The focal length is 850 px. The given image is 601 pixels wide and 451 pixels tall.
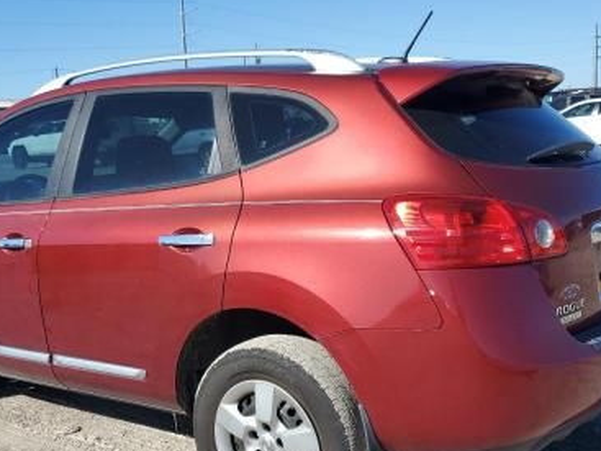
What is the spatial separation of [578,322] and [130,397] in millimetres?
1910

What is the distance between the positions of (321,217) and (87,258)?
1197mm

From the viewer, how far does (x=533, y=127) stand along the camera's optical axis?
137 inches

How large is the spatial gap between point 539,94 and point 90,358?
7.55 ft

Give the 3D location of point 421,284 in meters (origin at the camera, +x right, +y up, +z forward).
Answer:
(0.39, -0.19, 2.80)

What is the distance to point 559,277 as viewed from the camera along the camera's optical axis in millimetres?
2969

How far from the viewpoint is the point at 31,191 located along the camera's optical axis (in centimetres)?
406

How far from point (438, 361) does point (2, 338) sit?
2349 mm

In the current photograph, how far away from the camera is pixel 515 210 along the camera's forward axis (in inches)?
114

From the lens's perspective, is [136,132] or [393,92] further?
[136,132]

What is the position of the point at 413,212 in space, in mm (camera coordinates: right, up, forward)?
(374, 42, 2875)

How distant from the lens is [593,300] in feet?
10.5

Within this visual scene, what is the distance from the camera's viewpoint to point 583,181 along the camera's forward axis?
10.8ft

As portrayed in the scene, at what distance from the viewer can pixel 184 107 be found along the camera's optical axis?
3640 millimetres

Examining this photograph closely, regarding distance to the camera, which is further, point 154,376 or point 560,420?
point 154,376

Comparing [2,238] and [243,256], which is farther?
[2,238]

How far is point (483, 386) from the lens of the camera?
2.77 metres

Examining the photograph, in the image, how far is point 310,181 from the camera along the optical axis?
123 inches

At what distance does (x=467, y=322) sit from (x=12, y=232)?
7.49 feet

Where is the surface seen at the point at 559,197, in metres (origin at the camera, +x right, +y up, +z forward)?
(0.91, 0.10, 3.09)

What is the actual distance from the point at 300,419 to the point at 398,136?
3.52 ft
